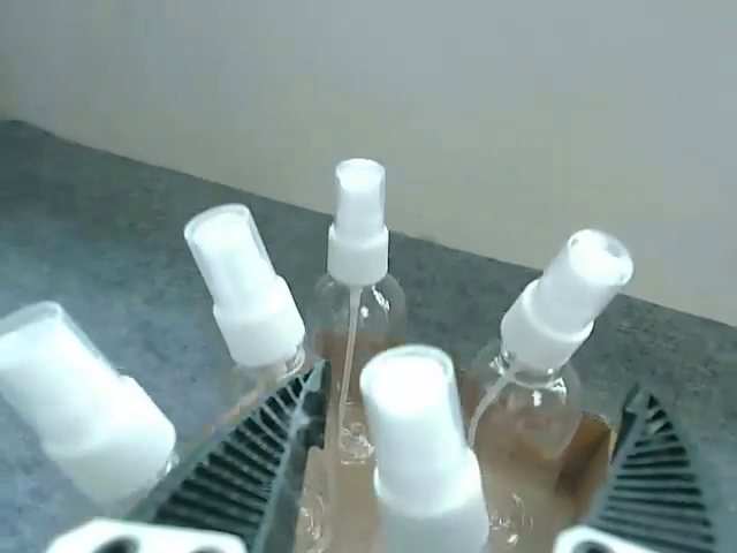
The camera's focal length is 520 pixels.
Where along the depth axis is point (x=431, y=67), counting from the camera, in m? It's 0.346 metres away.
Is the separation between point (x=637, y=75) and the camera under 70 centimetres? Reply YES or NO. YES.
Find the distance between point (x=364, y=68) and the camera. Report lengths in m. It's about 0.366 metres away.
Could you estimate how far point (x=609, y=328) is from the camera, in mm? Estimated at 337 millimetres.
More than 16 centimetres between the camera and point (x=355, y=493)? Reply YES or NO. YES.
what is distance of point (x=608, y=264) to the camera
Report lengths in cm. Estimated at 13.3 centimetres.
